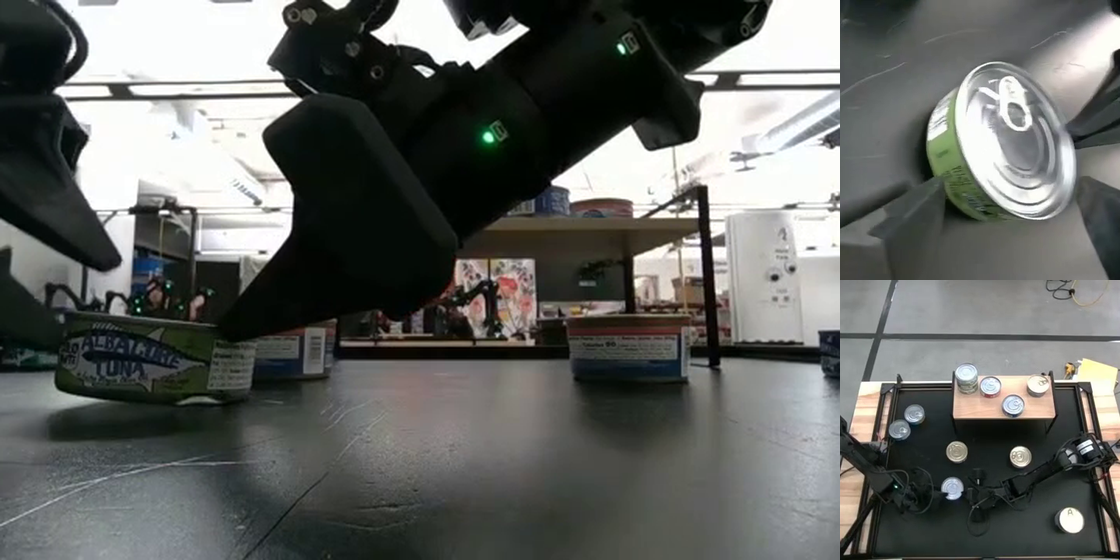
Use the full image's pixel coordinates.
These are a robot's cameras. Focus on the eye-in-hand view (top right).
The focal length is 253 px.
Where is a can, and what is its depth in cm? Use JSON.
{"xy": [1003, 144], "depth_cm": 13.0}
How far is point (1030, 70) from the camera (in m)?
0.21
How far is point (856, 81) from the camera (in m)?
0.12
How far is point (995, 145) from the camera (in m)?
0.13
